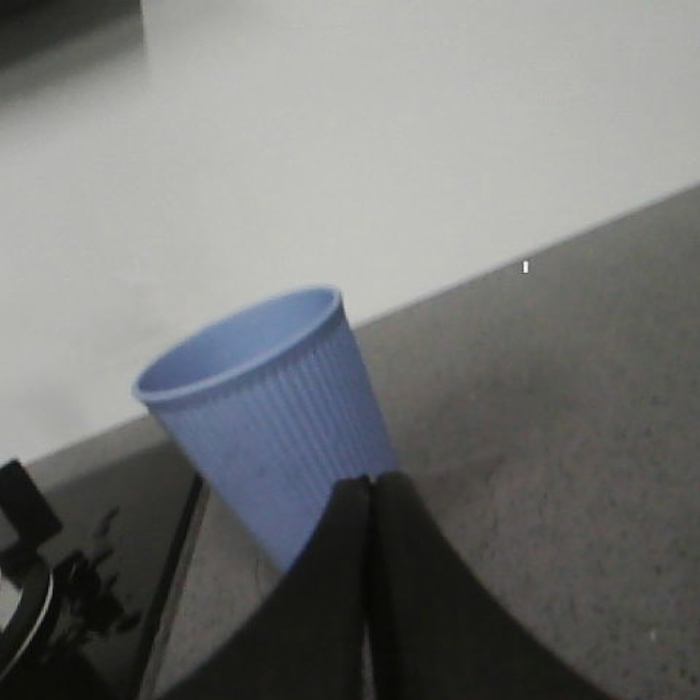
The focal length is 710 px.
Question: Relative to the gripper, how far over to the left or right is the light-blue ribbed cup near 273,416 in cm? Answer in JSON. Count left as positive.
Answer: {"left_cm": 3.3}

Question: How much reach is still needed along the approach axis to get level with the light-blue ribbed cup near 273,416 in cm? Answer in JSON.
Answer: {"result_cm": 10.8}

